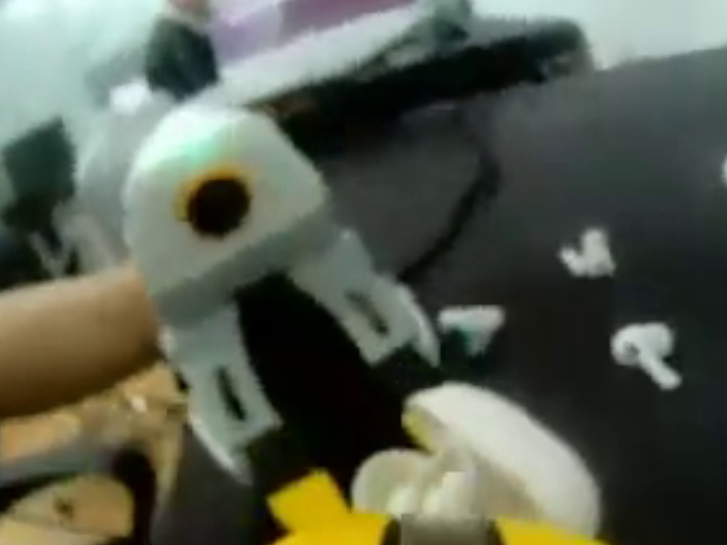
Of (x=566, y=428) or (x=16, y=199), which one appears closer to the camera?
(x=566, y=428)

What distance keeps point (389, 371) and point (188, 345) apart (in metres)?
0.079

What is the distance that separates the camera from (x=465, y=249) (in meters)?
0.324

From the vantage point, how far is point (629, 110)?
0.462 meters

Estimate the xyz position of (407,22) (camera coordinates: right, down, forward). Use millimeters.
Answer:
(48, -310, 638)

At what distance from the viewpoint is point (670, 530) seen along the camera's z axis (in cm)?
12.7

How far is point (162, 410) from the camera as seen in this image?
5.448 ft

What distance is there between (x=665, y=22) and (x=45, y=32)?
289.9 cm

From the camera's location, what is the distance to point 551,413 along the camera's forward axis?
0.616ft

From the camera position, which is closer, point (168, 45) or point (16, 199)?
point (168, 45)

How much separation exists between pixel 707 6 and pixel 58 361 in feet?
3.152

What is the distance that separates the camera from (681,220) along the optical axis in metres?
0.268

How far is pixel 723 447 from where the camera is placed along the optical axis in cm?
14.2

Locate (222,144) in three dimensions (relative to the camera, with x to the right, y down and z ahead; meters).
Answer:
(-0.048, -0.042, 0.177)

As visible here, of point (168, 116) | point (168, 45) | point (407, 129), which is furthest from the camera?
point (168, 45)

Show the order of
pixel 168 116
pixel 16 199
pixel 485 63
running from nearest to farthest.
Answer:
pixel 168 116 < pixel 485 63 < pixel 16 199

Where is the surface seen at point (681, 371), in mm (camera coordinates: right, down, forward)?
(116, 37, 178)

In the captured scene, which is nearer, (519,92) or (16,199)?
(519,92)

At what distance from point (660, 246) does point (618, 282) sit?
40mm

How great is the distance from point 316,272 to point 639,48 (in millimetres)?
1071

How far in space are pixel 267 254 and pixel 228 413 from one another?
0.199 feet

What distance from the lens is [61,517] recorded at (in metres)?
1.309

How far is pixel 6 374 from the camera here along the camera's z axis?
0.308 metres
